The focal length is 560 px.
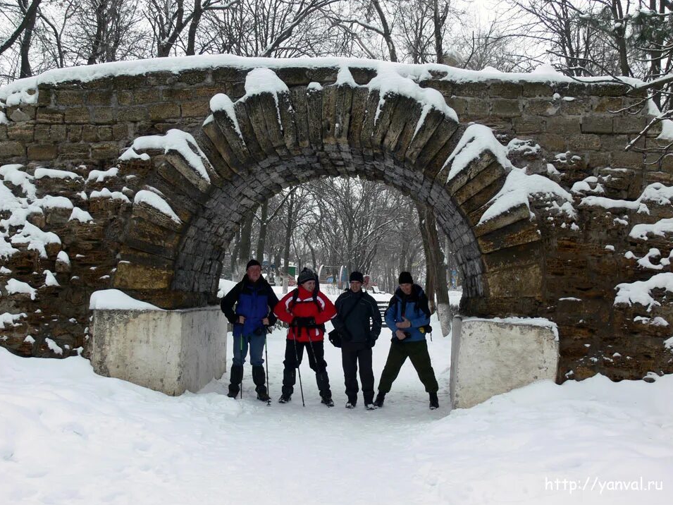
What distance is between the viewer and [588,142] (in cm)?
556

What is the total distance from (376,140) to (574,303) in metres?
2.46

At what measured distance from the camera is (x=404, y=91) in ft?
18.1

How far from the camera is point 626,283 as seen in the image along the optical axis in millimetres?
5346

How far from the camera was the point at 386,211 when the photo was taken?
2817cm

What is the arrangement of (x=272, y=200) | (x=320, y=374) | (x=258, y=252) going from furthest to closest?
(x=272, y=200) → (x=258, y=252) → (x=320, y=374)

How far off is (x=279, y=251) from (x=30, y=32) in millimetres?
23501

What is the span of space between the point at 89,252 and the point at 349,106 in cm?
306

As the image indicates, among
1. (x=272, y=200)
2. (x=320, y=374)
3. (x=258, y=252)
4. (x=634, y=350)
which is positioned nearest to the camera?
(x=634, y=350)

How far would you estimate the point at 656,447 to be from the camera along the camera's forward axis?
3.56 m

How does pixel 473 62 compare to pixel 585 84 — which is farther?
pixel 473 62

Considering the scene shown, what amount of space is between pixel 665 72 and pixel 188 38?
12.4m

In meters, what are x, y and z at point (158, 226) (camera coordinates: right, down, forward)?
(-1.79, -0.26, 5.68)

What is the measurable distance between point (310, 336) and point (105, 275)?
228cm

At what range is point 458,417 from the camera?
5.08 m

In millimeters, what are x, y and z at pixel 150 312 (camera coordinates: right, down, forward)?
(-1860, 595, 5620)

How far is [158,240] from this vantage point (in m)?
5.71

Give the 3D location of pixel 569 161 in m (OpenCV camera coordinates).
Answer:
(2.28, -0.88, 5.52)

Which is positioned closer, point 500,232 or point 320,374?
point 500,232

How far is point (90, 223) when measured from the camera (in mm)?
5804

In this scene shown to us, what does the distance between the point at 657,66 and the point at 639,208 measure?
16.8 ft

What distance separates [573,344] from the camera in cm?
532
